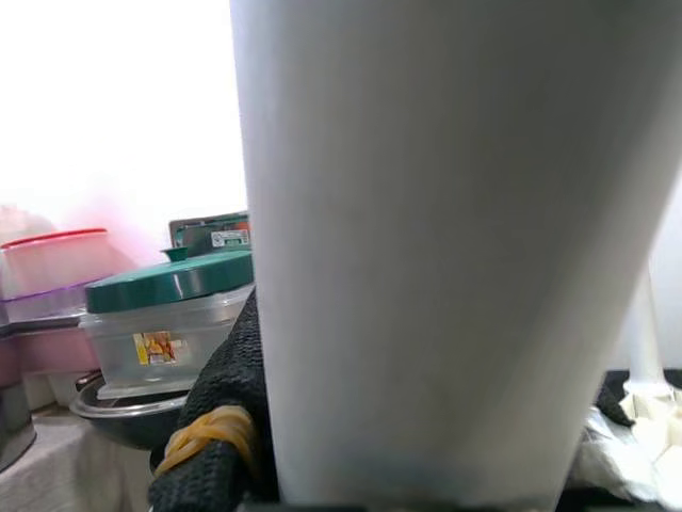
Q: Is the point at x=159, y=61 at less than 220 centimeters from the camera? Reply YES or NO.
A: YES
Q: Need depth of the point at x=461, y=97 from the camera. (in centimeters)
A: Maybe 4.6 centimeters.
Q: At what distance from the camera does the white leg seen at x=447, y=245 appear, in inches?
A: 2.0 inches, roughly.
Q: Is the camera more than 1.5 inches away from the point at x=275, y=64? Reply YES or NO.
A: YES
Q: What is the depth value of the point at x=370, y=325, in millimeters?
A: Close to 56 millimeters.
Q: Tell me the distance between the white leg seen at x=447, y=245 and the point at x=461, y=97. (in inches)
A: They're about 0.7 inches apart.
